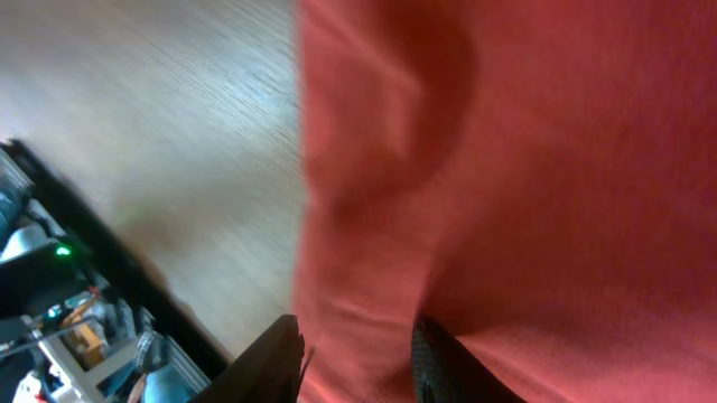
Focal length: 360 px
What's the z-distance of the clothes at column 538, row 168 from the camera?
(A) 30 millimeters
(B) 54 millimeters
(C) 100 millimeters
(C) 100 millimeters
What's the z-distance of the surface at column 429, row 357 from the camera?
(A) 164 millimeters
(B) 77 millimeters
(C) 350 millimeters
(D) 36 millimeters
(B) 77 millimeters
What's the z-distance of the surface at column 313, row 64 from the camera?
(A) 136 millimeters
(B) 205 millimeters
(A) 136 millimeters
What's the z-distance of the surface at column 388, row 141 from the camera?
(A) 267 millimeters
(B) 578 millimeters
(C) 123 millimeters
(C) 123 millimeters
